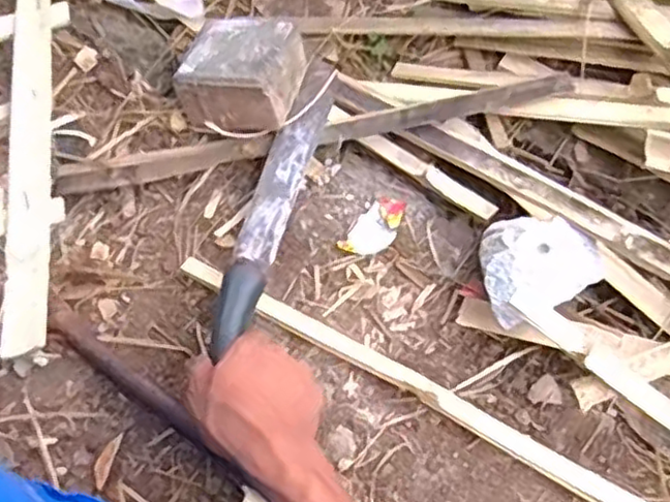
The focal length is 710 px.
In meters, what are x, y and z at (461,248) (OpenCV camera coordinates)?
(0.122, -0.002, 0.678)

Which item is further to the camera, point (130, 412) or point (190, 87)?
point (190, 87)

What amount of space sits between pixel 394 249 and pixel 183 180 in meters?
0.215

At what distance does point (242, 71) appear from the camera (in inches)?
25.95

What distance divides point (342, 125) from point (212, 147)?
0.128 metres

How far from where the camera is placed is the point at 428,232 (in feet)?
2.237

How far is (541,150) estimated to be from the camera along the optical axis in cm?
70.8

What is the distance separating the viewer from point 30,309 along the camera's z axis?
52.6cm

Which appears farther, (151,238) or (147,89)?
(147,89)

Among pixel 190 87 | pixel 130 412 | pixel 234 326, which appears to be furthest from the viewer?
pixel 190 87

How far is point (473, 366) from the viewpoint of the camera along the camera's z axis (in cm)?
62.8

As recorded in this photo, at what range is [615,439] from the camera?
59.0 centimetres

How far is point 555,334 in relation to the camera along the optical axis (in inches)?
22.14

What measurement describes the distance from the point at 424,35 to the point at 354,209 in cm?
20.0

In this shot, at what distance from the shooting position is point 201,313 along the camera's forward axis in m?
0.648

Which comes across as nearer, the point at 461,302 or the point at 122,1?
the point at 461,302

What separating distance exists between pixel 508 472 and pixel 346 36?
461mm

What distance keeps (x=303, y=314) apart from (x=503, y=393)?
19.0 cm

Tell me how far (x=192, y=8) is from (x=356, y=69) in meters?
0.189

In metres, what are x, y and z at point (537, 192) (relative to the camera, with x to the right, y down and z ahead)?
(0.185, -0.053, 0.641)

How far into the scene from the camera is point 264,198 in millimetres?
637

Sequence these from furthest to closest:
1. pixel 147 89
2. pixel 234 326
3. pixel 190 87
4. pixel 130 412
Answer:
pixel 147 89
pixel 190 87
pixel 130 412
pixel 234 326

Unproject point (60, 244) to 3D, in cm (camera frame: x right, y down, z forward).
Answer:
(-25.4, -0.6, 67.1)
